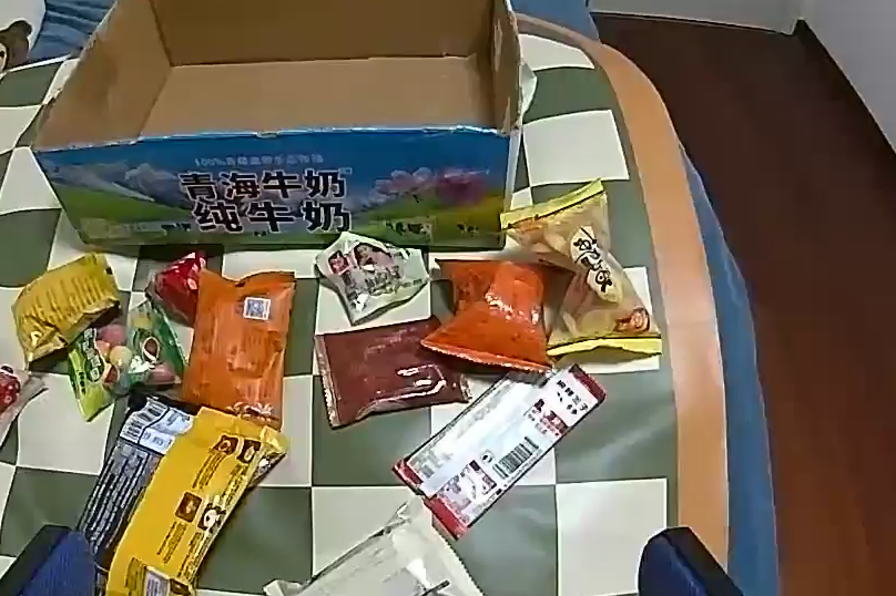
**Would the centre of the photo get closer to the orange bag @ (242, 319) if the orange bag @ (242, 319) were nudged slightly leftward?**
No.

**Suppose the camera faces due south. Is the yellow pack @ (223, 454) on the west or east side of the white cookie packet @ (396, 579)?**
East.

**If the white cookie packet @ (396, 579) and the yellow pack swapped places, which one would move leftward in the picture, the yellow pack or the white cookie packet @ (396, 579)?**
The white cookie packet.

**Counting pixel columns from the left edge, does the orange bag @ (242, 319) come before the middle column?**
Yes.

**If you crop this photo from the bottom edge upward, is the white cookie packet @ (396, 579) the last of the two to be cut away, compared with the yellow pack?**
No.

